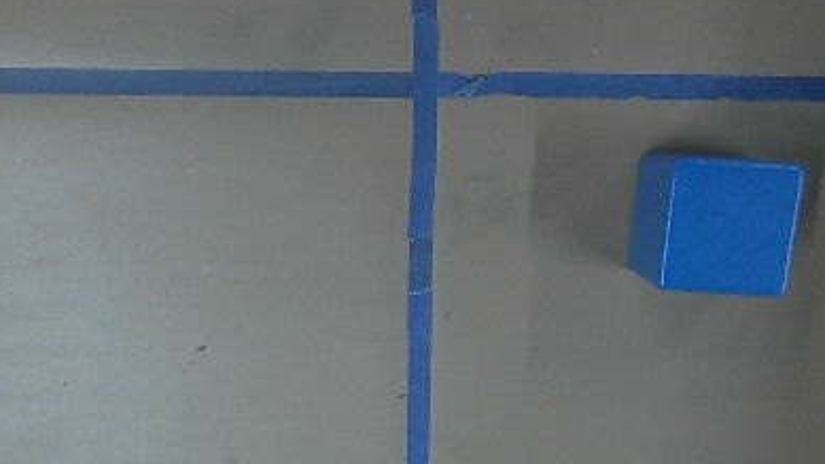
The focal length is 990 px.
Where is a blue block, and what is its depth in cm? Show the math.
Position in the image: (715, 219)
Opposite edges: (635, 217), (793, 233)
Apparent size = √((793 − 635)² + (233 − 217)²) = 159 px
Real size ≈ 6.2 cm
Depth = focal length × real size / apparent size = 990 × 6.2 / 159 = 38.6 cm
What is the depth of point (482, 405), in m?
0.44
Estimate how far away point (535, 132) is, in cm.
40.6
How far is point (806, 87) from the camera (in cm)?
40.4
